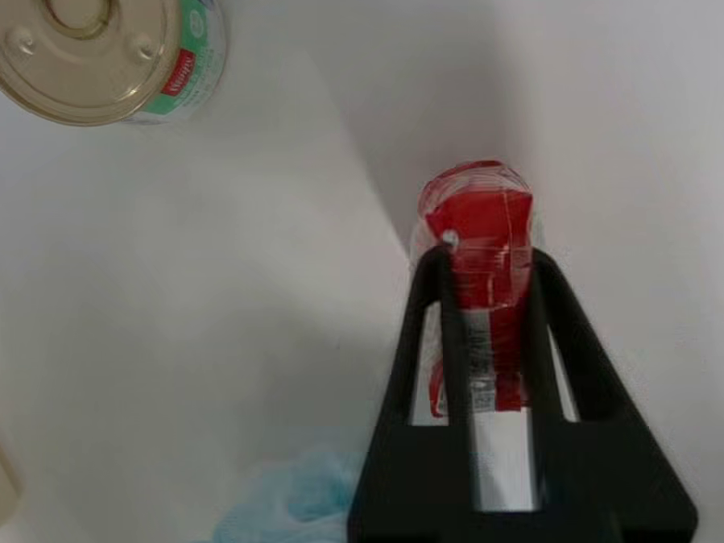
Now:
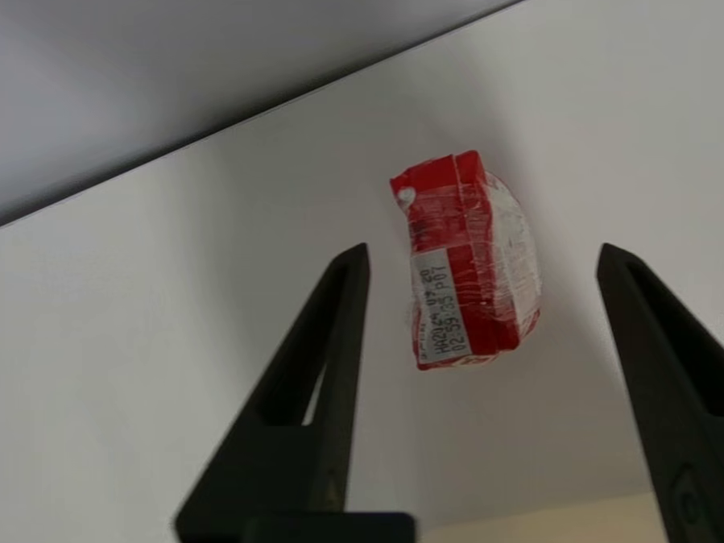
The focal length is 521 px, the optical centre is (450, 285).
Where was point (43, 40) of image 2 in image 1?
out of view
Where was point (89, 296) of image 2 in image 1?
out of view
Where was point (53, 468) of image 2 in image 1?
out of view
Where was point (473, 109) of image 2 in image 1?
out of view
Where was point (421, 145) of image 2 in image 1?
out of view
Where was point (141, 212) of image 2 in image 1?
out of view
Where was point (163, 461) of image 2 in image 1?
out of view
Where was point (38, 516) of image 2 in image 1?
out of view
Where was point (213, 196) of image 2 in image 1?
out of view
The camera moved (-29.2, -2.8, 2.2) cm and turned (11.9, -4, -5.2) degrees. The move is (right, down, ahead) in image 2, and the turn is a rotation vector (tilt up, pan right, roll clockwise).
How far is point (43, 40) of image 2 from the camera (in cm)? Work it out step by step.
Match in image 1: out of view, so can't triangulate
Depth ≈ 15.1 cm
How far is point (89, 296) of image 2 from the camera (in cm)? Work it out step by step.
Match in image 1: out of view, so can't triangulate
Depth ≈ 23.4 cm
